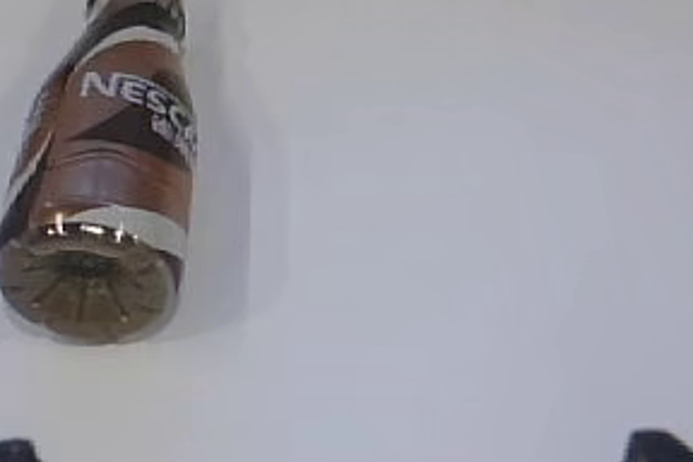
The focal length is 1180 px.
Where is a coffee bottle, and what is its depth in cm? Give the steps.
Location: (97, 220)
Endpoints: (27, 127), (192, 160)
Apparent span = sqrt((192 - 27)^2 + (160 - 127)^2) = 168 px
Actual span: about 5.3 cm
Depth = focal length * actual span / apparent span = 1180 * 5.3 / 168 = 37.2 cm
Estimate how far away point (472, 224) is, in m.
0.417
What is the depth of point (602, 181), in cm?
43.1
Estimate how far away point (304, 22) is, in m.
0.484
